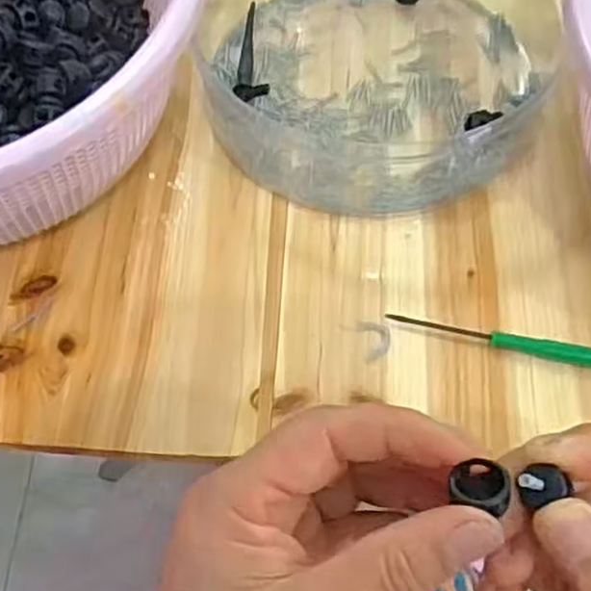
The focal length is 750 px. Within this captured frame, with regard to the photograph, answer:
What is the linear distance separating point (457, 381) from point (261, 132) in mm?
176

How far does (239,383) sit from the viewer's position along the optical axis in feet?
1.175

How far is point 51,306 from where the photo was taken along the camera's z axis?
380 millimetres

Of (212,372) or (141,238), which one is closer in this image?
(212,372)

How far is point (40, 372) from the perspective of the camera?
0.361 metres

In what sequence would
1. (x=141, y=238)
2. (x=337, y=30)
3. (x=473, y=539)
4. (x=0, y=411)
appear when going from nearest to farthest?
(x=473, y=539) → (x=0, y=411) → (x=141, y=238) → (x=337, y=30)

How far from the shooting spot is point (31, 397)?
354mm

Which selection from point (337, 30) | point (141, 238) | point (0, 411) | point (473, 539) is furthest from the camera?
point (337, 30)

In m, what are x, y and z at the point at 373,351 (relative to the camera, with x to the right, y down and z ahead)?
(0.038, 0.027, 0.365)

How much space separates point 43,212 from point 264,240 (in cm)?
11.4

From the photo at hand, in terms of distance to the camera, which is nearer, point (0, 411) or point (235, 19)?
point (0, 411)

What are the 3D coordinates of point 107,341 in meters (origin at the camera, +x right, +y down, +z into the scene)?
(-0.095, 0.023, 0.370)

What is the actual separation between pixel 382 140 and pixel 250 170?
7.5 cm

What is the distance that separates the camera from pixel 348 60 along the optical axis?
464 millimetres

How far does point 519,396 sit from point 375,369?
0.067 meters

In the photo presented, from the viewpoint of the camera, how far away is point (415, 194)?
409 millimetres

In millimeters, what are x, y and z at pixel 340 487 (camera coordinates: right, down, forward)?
(15, 65, 253)

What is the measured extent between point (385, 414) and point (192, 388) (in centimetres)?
15.8

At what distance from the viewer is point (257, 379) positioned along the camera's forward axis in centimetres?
35.9

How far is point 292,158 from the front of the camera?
418 mm

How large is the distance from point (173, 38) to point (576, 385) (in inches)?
9.53

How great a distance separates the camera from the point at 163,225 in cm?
40.4

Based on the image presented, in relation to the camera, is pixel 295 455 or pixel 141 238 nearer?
pixel 295 455
